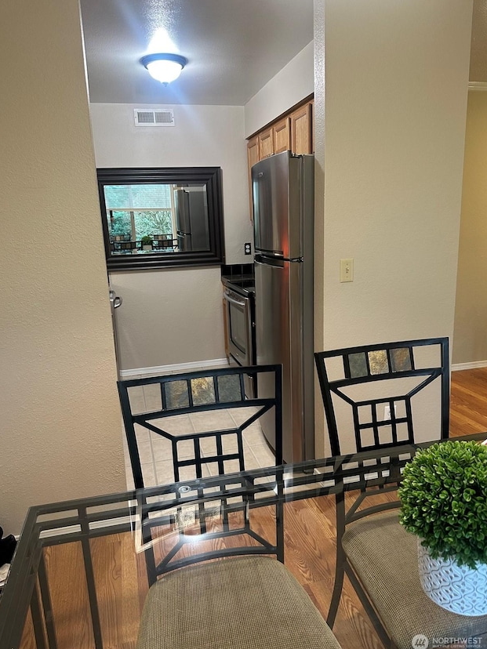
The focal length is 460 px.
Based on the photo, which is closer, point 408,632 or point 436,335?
point 408,632

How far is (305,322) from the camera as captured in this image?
2.42 metres

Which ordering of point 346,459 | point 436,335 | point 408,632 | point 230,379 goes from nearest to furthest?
1. point 408,632
2. point 346,459
3. point 436,335
4. point 230,379

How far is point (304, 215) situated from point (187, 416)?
186cm

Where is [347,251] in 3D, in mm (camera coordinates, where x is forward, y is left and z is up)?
(2273, -511, 362)

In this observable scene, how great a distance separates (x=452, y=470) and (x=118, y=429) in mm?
1659

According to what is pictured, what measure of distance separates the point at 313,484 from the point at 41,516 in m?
0.80

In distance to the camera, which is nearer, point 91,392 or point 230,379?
point 91,392

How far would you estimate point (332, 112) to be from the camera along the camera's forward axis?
6.92ft

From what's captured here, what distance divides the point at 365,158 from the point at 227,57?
145 centimetres

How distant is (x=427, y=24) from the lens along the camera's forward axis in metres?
2.15

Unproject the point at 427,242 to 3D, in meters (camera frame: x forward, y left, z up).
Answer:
(2.39, -0.96, 0.42)

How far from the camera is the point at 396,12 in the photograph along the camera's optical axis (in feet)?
6.91

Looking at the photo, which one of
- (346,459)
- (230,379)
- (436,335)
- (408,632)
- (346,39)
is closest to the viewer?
(408,632)

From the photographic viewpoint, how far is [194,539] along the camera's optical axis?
1341mm

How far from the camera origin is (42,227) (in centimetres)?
188

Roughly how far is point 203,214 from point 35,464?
2975 millimetres

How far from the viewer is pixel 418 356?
2500 mm

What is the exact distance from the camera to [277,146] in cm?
355

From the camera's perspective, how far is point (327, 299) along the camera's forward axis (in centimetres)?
230

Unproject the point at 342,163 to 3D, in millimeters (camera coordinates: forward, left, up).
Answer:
(2176, -466, 760)

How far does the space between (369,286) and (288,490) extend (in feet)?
4.12

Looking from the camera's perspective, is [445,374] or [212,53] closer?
[445,374]
